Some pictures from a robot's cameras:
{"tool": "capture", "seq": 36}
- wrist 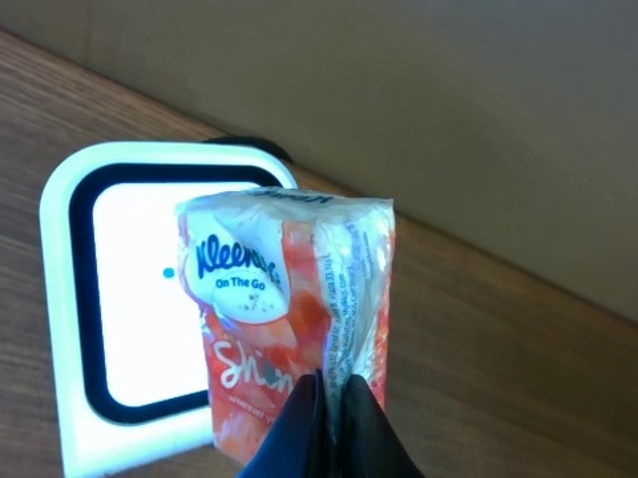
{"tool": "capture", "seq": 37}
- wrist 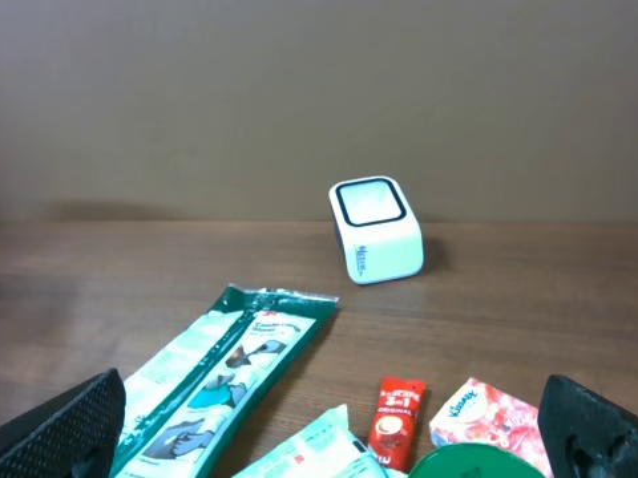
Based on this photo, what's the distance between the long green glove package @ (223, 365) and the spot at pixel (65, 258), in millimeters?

It comes to 445 mm.

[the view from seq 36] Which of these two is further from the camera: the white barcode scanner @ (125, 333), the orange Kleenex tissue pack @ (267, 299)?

Looks like the white barcode scanner.

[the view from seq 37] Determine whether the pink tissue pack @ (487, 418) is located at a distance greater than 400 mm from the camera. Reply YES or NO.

NO

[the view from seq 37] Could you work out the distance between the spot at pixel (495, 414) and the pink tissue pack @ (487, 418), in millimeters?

Roughly 7 mm.

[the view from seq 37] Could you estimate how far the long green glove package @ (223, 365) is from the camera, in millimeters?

Its depth is about 371 mm.

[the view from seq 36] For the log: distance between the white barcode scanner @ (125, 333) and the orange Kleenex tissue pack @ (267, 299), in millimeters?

Just about 69 mm.

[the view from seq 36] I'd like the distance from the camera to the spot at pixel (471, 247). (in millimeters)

Its depth is about 337 mm.

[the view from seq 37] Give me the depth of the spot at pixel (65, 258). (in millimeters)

678 mm.

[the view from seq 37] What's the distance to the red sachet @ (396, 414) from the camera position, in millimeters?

Maybe 305 mm.

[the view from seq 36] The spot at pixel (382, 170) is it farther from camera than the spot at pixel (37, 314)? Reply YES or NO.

YES

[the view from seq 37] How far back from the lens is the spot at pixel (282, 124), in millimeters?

Somewhere near 625 mm.

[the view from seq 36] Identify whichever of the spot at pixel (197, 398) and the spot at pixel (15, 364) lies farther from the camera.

The farther one is the spot at pixel (15, 364).

